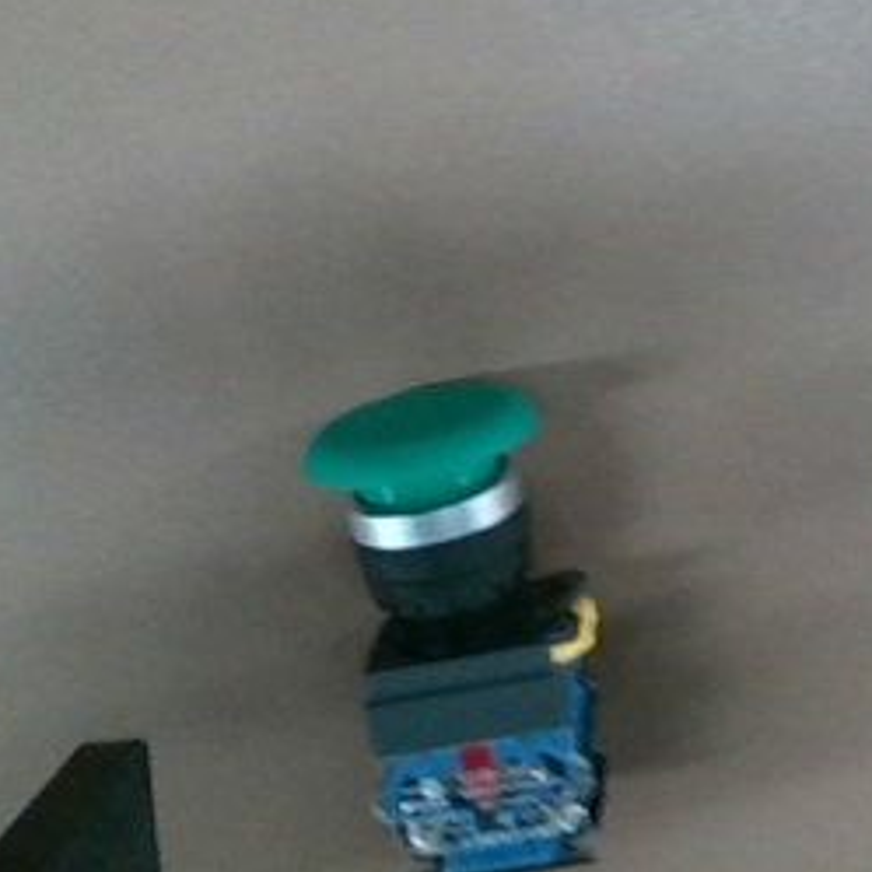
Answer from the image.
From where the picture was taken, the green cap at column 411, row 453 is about 224 mm away.
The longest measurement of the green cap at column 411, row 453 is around 39 mm.
